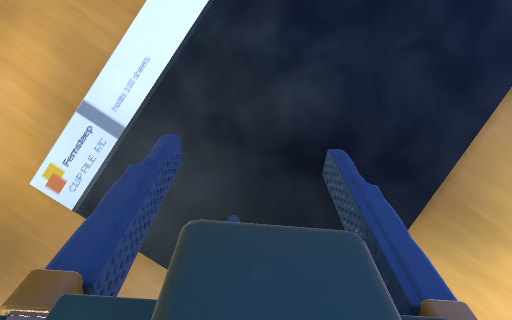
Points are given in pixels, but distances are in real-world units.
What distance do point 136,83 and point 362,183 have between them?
0.525ft

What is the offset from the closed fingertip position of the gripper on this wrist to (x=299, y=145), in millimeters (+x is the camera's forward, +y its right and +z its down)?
(42, 32, -8)

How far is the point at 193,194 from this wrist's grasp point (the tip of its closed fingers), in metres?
0.066

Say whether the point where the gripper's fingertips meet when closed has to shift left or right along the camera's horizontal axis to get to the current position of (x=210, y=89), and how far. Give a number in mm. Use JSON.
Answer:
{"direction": "left", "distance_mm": 30}

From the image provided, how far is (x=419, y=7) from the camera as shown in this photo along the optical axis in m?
0.205

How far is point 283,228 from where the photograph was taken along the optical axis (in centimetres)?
5.0

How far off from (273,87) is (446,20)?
0.424ft

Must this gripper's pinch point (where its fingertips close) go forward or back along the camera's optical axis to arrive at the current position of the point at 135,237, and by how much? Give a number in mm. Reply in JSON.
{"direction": "back", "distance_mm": 67}

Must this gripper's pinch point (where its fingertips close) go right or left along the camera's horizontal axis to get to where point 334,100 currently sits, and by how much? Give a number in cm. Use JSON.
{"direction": "right", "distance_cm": 5.6}

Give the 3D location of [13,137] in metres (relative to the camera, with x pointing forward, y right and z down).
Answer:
(0.234, -0.191, -0.018)

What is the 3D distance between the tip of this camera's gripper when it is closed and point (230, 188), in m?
0.052

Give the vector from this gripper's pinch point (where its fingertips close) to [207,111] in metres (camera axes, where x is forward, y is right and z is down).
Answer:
(0.038, -0.033, -0.031)

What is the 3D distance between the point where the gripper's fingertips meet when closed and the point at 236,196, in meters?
0.054

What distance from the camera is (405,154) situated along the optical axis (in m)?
0.214

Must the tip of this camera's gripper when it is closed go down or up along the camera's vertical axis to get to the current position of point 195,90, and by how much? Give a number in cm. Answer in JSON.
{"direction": "up", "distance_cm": 4.5}

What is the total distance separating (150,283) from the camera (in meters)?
0.233

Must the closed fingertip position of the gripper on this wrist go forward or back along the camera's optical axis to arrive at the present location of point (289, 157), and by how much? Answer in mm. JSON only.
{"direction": "forward", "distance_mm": 43}

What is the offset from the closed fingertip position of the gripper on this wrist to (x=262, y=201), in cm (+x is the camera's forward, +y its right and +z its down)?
(4.5, 0.6, 3.2)

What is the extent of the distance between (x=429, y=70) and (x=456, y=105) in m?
0.032

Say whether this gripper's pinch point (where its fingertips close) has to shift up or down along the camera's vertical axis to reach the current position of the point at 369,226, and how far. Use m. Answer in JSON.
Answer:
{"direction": "down", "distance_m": 0.026}
